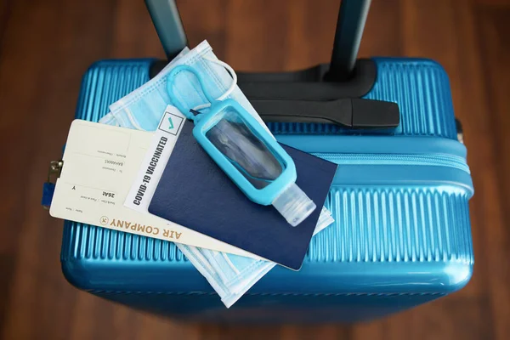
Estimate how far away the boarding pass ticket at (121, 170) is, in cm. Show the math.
Endpoints: (49, 212), (255, 255)
Physical size ≈ 25.0 cm
Size in pixels = √((255 − 49)² + (255 − 212)²) = 210 px
Focal length ≈ 430 px
Depth = focal length × physical size / size in pixels = 430 × 25.0 / 210 = 51.2 cm
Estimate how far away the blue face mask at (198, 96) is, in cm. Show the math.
Endpoints: (141, 85), (268, 273)
Physical size ≈ 28.3 cm
Size in pixels = √((268 − 141)² + (273 − 85)²) = 227 px
Depth = focal length × physical size / size in pixels = 430 × 28.3 / 227 = 53.6 cm
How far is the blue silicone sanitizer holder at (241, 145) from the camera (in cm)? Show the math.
Endpoints: (171, 71), (307, 217)
Physical size ≈ 22.8 cm
Size in pixels = √((307 − 171)² + (217 − 71)²) = 200 px
Depth = focal length × physical size / size in pixels = 430 × 22.8 / 200 = 49.0 cm
